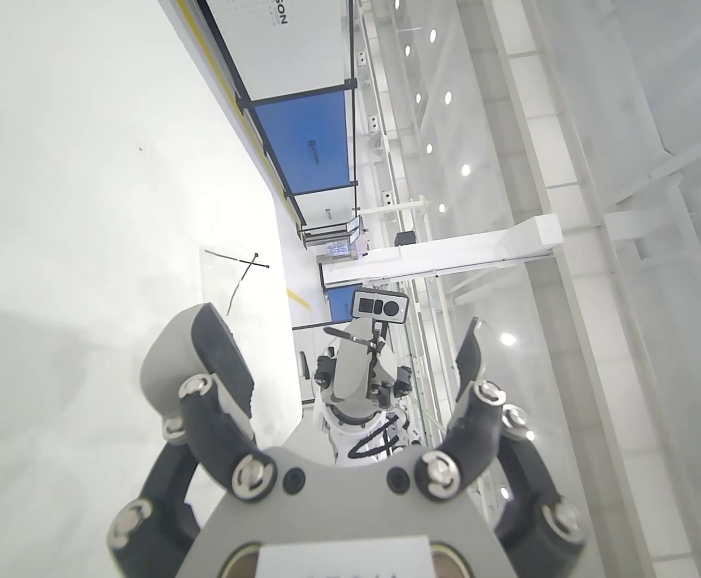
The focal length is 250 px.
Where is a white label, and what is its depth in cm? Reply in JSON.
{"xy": [380, 556], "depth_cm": 4.6}
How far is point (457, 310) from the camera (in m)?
4.493
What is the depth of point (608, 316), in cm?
232.4
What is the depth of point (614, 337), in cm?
228.1
